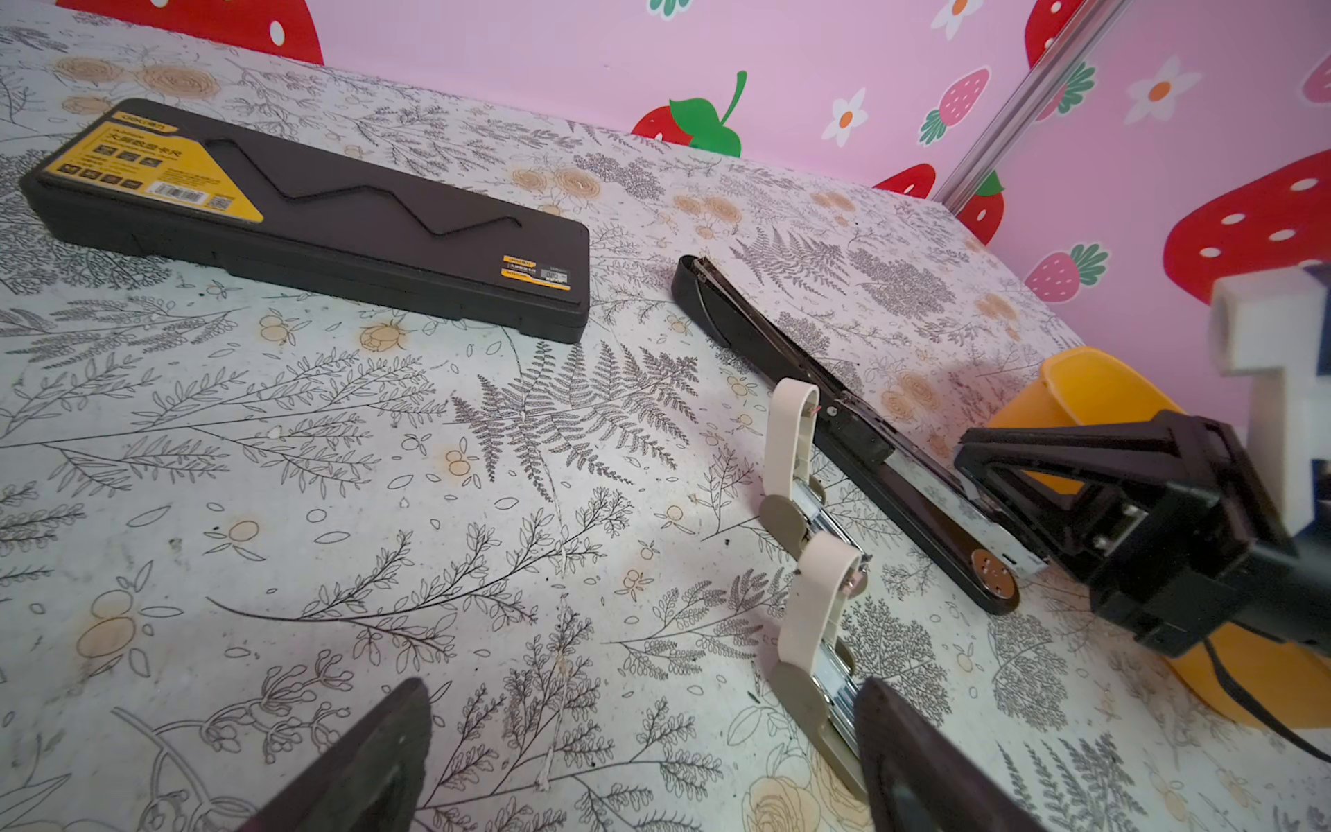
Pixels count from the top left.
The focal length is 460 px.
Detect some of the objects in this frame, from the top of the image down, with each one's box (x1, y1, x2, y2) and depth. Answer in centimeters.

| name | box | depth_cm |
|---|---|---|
| black plastic tool case | [21, 99, 589, 343] | 24.0 |
| white metal hole punch | [759, 379, 869, 799] | 18.8 |

